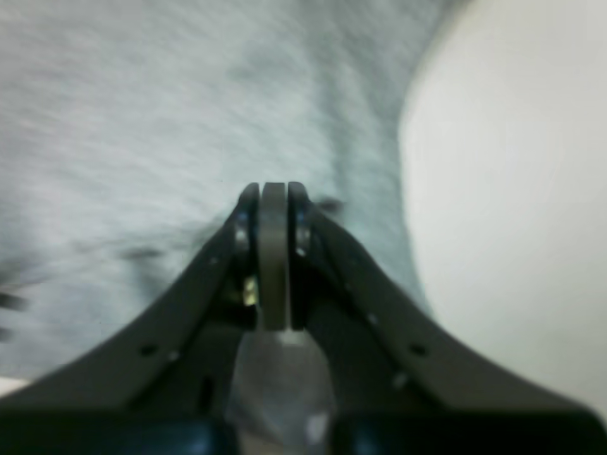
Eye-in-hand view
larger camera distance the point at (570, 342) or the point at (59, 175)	The point at (59, 175)
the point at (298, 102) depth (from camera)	14.4 centimeters
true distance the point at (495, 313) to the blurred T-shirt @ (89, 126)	18.7 centimeters
